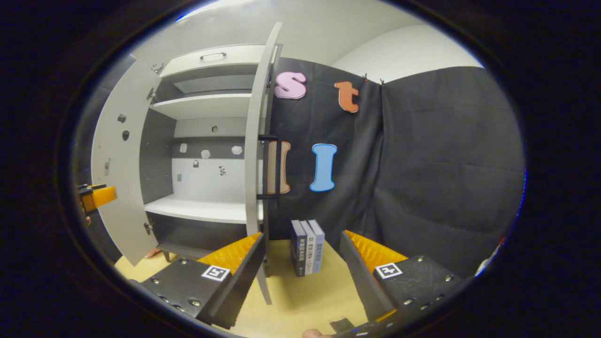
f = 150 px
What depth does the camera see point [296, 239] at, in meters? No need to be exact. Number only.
0.53
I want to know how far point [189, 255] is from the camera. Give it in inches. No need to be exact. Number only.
15
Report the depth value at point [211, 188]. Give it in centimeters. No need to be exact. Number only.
63
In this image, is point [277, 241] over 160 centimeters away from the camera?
nope
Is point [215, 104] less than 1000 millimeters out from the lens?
yep
